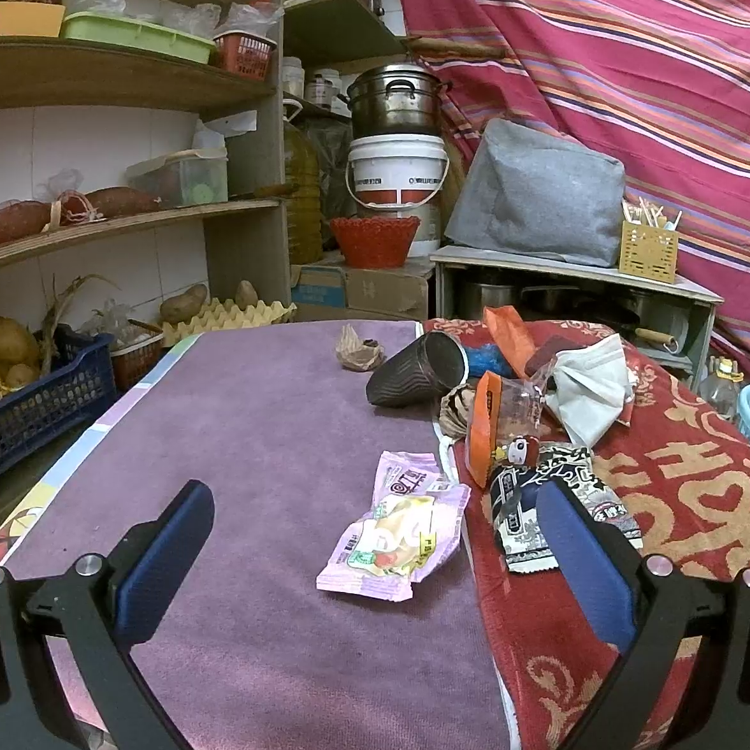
Prompt: From end to end, how long is the dark ribbed paper cup? Roughly is fine. Don't use digits.
Response: ten centimetres

Prompt: Please work out how wide the dark ribbed paper cup is. Roughly is fine. Don't use digits.
Response: five centimetres

Prompt: Which is farther out, the dark ribbed paper cup or the purple towel?
Response: the dark ribbed paper cup

